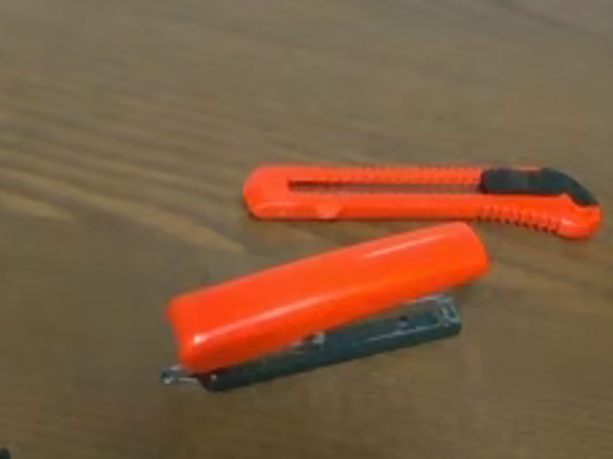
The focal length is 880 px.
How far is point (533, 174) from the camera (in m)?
0.373
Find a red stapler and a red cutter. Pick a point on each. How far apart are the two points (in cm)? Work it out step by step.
Red stapler: pixel (347, 306), depth ≈ 27.2 cm
Red cutter: pixel (533, 198), depth ≈ 36.2 cm
Gap across the image ≈ 7.6 cm
Depth gap = 36.2 - 27.2 = 9.0 cm
Straight-line distance = √(gap across the image² + depth gap²) = √(7.6² + 9.0²) = 11.8 cm
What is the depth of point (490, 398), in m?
0.295
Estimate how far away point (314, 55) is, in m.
0.428
